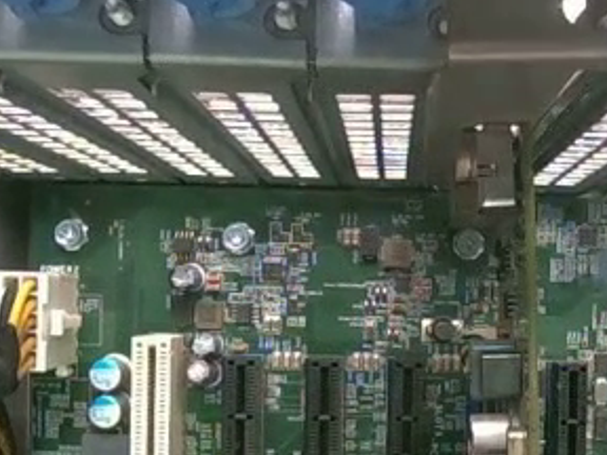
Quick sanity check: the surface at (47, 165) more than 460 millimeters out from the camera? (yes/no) no
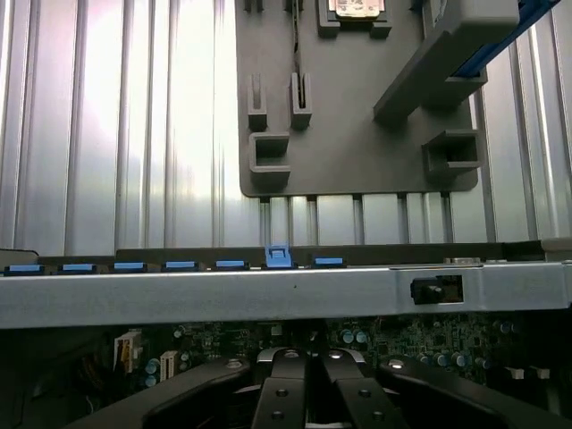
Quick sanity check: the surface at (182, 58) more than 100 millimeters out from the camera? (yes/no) yes
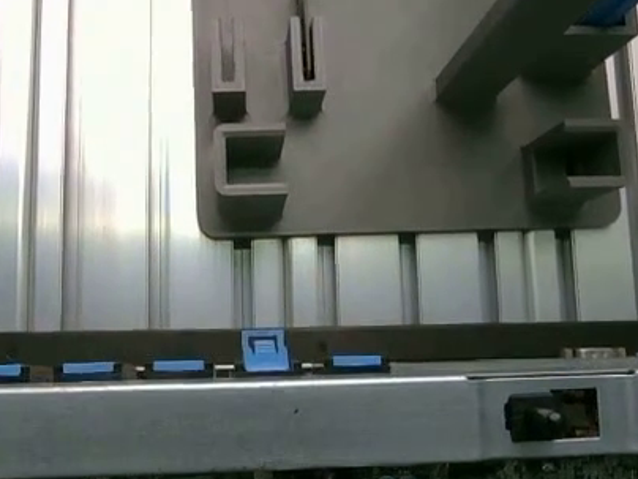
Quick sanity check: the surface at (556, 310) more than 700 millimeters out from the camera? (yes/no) no
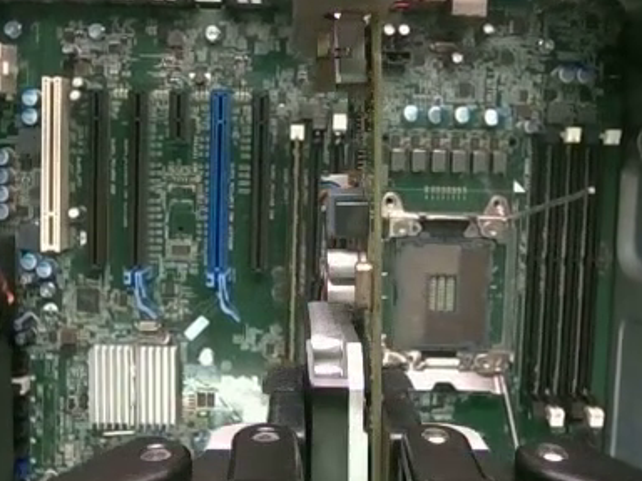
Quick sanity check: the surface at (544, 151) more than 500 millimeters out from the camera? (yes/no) no
